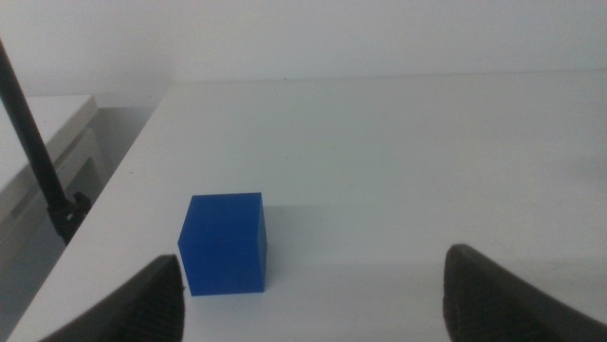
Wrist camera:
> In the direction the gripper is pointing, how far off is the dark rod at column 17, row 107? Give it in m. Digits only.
0.278
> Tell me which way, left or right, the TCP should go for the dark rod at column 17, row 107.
left
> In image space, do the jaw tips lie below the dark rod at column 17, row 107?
Yes.
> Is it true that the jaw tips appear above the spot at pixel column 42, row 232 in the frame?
No.
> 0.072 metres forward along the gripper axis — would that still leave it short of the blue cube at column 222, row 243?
Yes.
